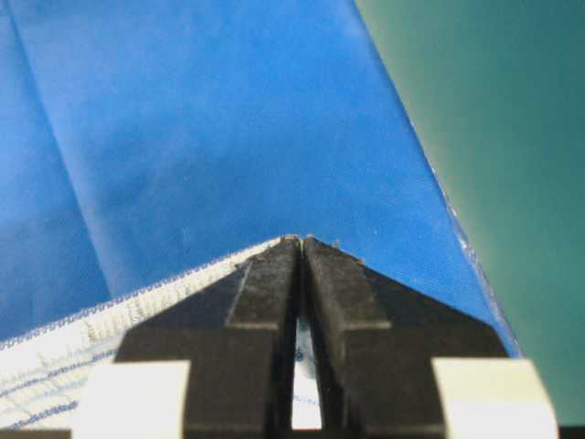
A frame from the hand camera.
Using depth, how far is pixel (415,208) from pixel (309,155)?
Approx. 2.4 inches.

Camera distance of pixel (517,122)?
Approx. 12.5 inches.

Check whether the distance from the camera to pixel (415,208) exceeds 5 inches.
Yes.

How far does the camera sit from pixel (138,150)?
Approx. 11.4 inches.

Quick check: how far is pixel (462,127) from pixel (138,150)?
Approx. 6.5 inches.

